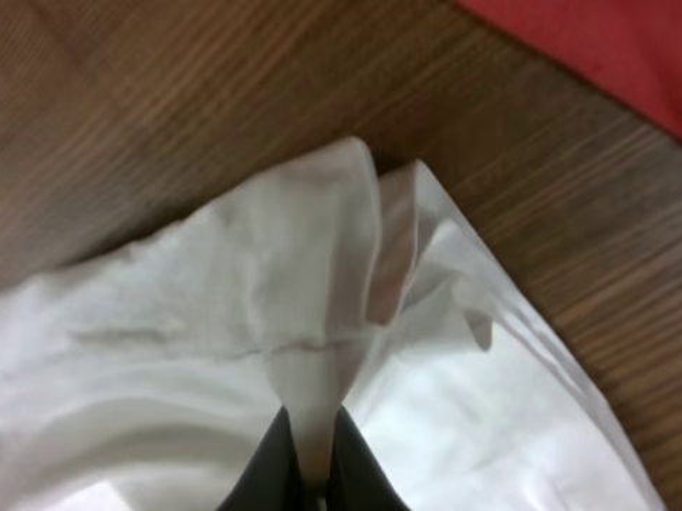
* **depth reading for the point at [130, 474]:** 19.5 cm.
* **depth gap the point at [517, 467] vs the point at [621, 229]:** 2.4 cm.
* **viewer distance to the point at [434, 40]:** 13.5 cm.
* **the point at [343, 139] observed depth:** 14.6 cm.
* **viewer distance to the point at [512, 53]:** 13.4 cm.
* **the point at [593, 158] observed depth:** 13.9 cm.
